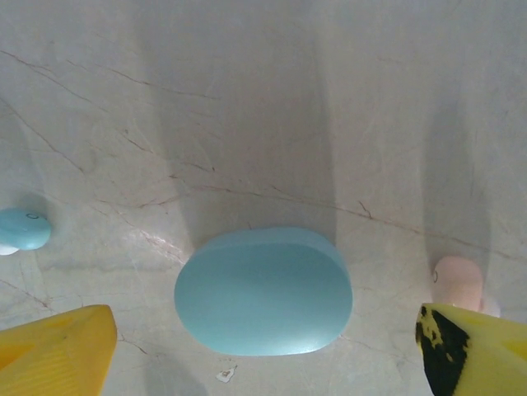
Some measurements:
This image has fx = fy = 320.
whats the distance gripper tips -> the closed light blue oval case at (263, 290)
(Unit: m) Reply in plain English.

Distance from the claw tips to the closed light blue oval case is estimated at 0.01 metres.

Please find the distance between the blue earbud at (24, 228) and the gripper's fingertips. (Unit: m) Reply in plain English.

The blue earbud at (24, 228) sits 0.10 metres from the gripper's fingertips.

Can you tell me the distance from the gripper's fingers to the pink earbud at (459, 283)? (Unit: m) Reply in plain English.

The pink earbud at (459, 283) lies roughly 0.07 metres from the fingertips.

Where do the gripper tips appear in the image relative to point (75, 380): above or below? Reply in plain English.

The gripper tips appear above point (75, 380) in the image.

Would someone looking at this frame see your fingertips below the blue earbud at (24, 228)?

Yes.

